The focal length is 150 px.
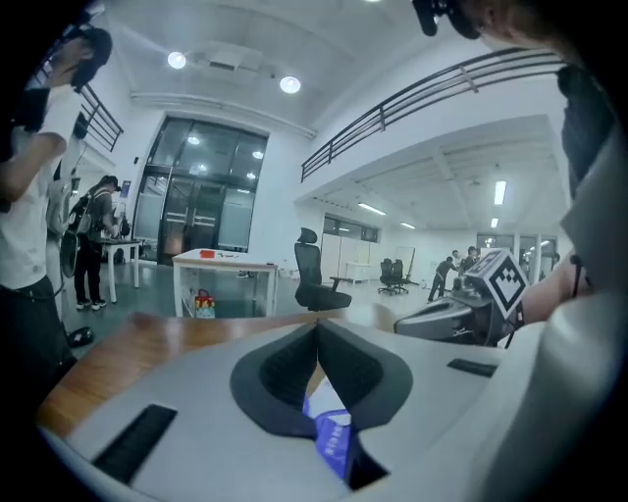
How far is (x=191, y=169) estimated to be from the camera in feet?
10.176

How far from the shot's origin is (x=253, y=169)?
3.997 m

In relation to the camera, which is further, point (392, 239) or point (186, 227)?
point (392, 239)

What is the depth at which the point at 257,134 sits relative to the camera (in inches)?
153.17

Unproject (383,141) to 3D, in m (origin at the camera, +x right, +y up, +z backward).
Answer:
(1.076, 1.705, -1.897)

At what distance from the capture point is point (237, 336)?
0.341 m

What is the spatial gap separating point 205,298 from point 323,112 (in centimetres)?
514.8

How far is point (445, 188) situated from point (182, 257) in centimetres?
442.2

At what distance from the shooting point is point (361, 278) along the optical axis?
575.8 centimetres

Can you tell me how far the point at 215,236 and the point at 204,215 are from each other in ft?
2.218

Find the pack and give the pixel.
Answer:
[334, 444]

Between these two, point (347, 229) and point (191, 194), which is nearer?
point (191, 194)

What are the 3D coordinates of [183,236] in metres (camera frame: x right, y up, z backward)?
(-3.553, 0.352, -3.212)

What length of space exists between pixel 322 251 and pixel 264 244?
204.4 cm

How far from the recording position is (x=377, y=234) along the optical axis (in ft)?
22.320

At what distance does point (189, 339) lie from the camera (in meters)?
0.270

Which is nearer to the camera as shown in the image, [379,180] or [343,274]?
[379,180]

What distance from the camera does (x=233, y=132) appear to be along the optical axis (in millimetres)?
3511
